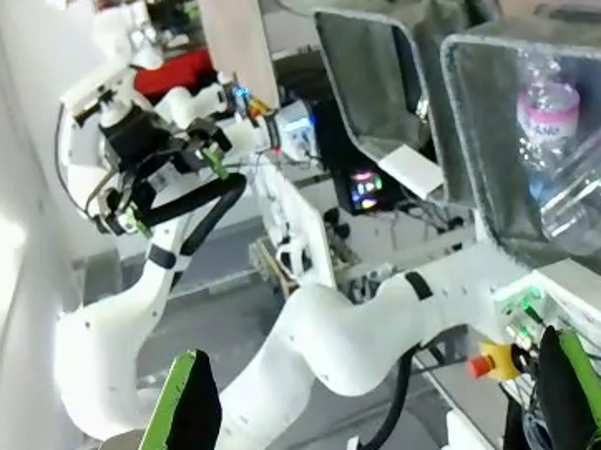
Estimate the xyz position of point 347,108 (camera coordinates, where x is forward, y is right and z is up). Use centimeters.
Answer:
(86.5, 6.7, 16.9)

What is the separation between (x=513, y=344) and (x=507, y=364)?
4.4 cm

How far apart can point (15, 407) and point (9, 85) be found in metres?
3.163

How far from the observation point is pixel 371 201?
8.396 feet

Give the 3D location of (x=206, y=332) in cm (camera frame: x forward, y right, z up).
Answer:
(511.7, -81.5, -92.5)

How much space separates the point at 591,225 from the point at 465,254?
0.427m

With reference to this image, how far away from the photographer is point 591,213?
51.8 cm

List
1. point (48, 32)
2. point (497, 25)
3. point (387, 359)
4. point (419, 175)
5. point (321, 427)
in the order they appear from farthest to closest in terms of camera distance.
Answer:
point (48, 32) > point (321, 427) > point (387, 359) > point (419, 175) > point (497, 25)

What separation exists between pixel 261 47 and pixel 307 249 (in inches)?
27.98

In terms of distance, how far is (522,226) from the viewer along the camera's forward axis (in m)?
0.572

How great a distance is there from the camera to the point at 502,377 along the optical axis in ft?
3.384

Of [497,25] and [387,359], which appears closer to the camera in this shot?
[497,25]

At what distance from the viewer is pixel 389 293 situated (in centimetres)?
91.1

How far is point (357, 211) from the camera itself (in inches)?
101.28

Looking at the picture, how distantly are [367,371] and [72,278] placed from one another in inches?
210.46

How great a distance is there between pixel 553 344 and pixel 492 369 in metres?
1.001

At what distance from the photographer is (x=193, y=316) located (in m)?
5.322

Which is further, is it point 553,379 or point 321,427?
point 321,427

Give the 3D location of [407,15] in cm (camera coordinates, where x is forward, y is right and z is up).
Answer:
(59.5, 10.9, 21.7)

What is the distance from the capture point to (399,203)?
251.1cm

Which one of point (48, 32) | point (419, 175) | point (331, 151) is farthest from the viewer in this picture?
point (48, 32)

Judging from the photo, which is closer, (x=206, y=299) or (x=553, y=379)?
(x=553, y=379)

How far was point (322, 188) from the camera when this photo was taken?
287.2cm
